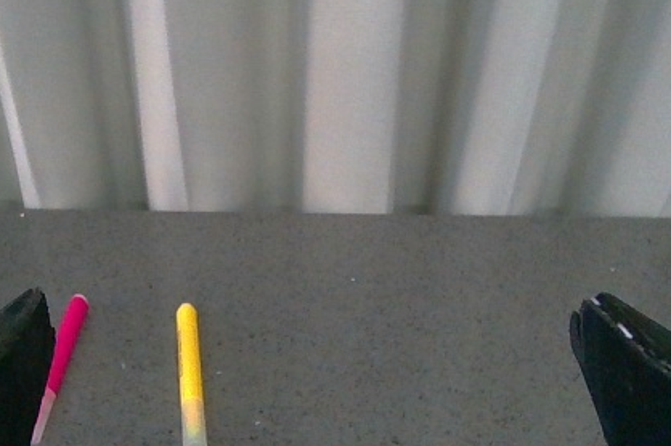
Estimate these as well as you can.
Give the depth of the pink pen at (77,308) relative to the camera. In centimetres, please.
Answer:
I'd estimate 51.1 centimeters.
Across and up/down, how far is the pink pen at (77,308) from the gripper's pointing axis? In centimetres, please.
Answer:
You'd move 14.8 centimeters to the left and 28.4 centimeters down.
